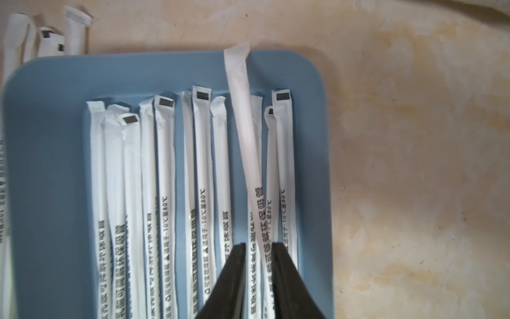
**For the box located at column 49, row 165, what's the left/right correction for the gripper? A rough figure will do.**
Approximately 6 inches to the left.

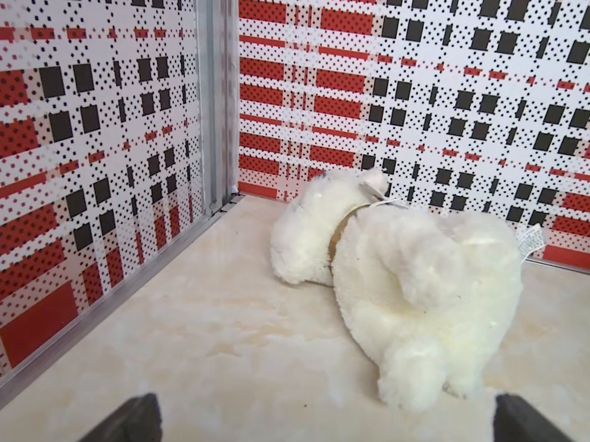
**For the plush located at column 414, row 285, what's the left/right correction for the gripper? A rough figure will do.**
Approximately 2 inches to the right.

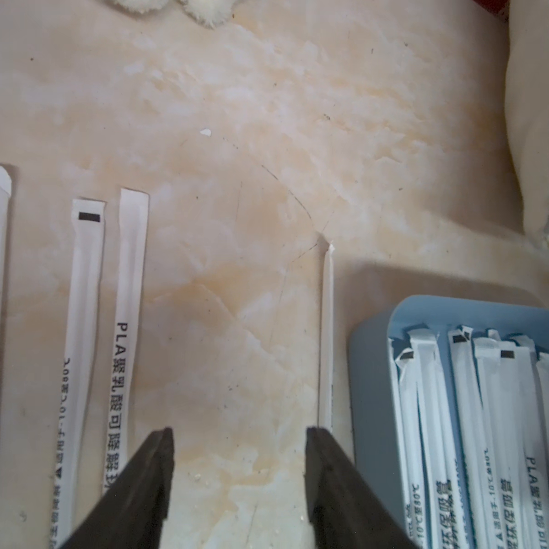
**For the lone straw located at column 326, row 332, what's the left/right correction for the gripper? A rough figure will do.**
Approximately 2 inches to the right.

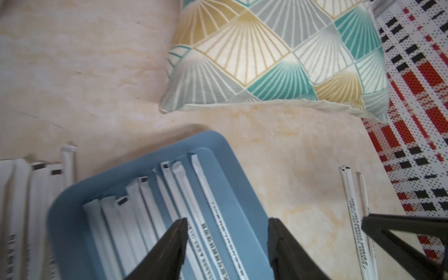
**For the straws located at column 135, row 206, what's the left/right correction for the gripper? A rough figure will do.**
Approximately 4 inches to the left.

